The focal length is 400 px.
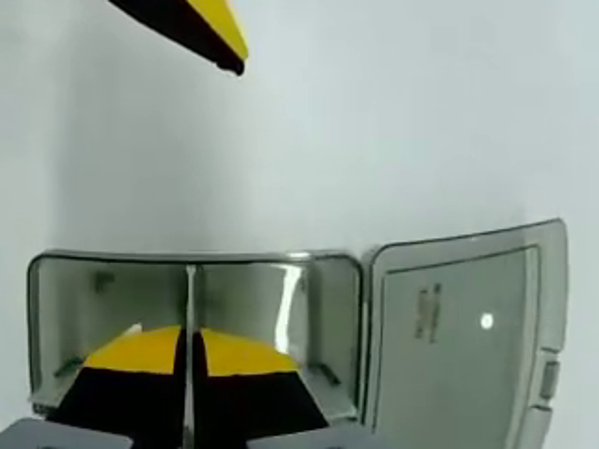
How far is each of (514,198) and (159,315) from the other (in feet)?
0.62

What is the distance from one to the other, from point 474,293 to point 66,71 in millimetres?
221

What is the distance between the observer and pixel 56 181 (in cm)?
15.8

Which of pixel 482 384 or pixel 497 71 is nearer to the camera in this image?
pixel 482 384

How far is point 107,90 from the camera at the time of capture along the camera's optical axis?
16.5 centimetres

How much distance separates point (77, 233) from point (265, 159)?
0.305ft

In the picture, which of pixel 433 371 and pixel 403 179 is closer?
pixel 433 371

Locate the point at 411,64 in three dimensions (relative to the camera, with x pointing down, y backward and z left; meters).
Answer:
(-0.080, -0.191, -0.063)

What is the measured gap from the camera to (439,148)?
19.0 centimetres

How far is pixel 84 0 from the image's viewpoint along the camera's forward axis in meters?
0.17

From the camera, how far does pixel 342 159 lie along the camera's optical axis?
0.18 meters

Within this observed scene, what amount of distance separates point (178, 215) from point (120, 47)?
0.09 meters

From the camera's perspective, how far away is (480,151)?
194 millimetres

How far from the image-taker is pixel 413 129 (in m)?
0.19

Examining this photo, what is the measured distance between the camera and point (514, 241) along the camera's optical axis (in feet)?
0.53

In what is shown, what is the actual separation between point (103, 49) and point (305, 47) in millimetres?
103

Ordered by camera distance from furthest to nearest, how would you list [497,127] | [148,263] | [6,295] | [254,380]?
[497,127] > [6,295] > [148,263] > [254,380]

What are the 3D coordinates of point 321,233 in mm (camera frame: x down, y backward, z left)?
(4, -177, -10)

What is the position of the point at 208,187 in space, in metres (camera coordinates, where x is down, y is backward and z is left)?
(-0.016, -0.170, 0.040)

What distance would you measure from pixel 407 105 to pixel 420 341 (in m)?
0.11

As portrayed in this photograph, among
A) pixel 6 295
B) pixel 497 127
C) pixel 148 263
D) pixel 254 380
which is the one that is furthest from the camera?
pixel 497 127

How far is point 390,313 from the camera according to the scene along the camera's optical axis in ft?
0.49
